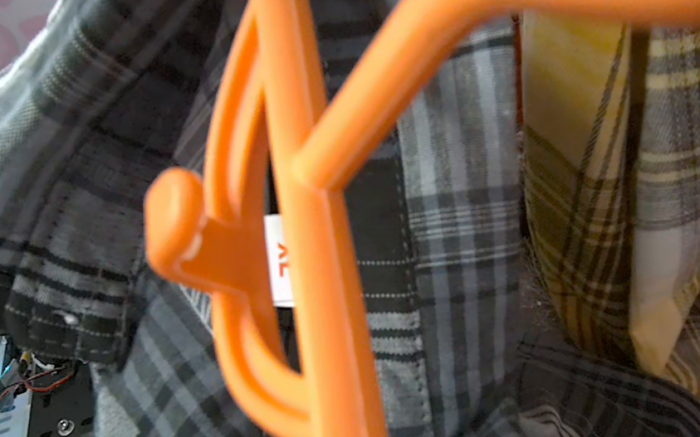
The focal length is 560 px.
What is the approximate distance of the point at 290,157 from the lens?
3.06 inches

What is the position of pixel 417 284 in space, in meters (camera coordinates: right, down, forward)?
(0.013, 0.012, 0.106)

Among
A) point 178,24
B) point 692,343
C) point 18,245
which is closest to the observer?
point 178,24

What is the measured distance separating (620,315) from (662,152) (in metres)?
0.095

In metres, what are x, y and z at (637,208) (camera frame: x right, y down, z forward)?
(0.122, -0.003, 0.230)

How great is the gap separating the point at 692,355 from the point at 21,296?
33.2cm

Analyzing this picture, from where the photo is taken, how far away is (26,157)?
0.444ft

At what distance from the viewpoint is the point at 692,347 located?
1.022 ft

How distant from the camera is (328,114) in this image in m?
0.076

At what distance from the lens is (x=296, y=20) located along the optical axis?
91 millimetres

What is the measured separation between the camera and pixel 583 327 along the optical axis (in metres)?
0.298

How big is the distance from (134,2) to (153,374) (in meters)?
0.079

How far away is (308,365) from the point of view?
0.219 feet

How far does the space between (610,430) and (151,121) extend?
9.62 inches

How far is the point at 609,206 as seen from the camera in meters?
0.234

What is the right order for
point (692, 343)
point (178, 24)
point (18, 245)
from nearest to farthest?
1. point (178, 24)
2. point (18, 245)
3. point (692, 343)

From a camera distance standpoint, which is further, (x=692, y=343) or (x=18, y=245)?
(x=692, y=343)

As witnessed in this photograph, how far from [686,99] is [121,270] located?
19.1 centimetres

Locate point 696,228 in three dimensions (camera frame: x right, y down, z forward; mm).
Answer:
(144, 4, 222)

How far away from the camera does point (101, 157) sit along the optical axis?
0.141 m

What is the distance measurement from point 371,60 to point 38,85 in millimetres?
90

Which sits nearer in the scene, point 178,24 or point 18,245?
point 178,24
